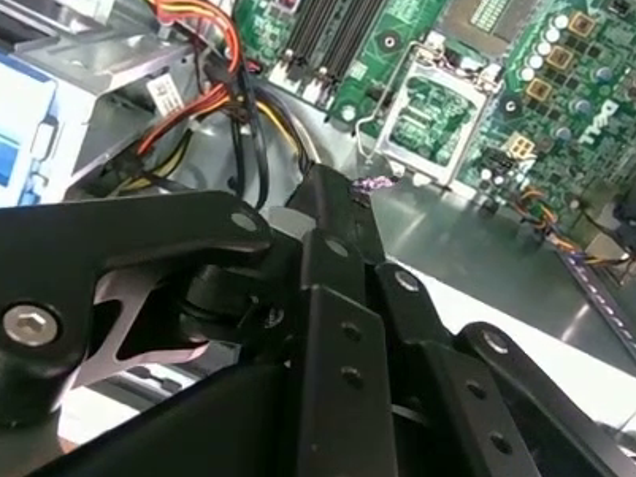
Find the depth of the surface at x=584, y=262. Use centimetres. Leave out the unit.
35.4
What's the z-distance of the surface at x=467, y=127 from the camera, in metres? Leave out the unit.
0.346
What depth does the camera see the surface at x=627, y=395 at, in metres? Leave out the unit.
0.248
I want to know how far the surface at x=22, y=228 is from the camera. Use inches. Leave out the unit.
3.3
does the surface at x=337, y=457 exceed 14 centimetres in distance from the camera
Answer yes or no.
no
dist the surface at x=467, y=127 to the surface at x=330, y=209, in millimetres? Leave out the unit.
226
